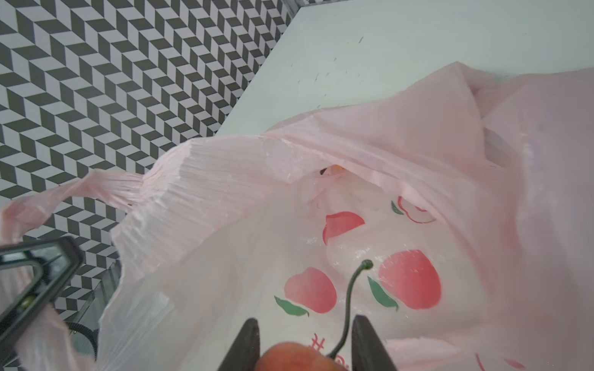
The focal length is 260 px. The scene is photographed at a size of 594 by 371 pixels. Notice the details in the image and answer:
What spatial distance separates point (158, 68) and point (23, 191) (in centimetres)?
30.9

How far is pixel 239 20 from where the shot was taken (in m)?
0.58

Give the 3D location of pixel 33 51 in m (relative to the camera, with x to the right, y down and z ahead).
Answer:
(-0.404, -0.192, 0.367)

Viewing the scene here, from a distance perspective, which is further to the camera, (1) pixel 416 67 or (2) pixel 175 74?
(2) pixel 175 74

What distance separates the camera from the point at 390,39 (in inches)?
15.34

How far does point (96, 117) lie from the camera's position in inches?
17.83

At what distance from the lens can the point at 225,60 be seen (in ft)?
1.92

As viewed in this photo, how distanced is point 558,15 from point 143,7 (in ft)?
1.97

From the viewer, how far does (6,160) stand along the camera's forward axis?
1.263 ft

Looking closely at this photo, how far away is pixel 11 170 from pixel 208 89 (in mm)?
374

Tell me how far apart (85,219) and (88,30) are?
1.083ft

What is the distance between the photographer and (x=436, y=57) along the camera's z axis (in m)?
0.34

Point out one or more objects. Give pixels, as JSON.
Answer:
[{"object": "orange fruit", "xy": [336, 168]}]

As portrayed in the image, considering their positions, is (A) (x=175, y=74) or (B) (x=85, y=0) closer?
(B) (x=85, y=0)

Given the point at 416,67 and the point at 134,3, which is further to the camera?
the point at 134,3

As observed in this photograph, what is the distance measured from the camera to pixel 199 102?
57.4 cm

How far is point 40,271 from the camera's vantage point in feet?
0.43

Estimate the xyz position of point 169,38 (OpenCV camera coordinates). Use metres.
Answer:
(-0.257, -0.277, 0.494)
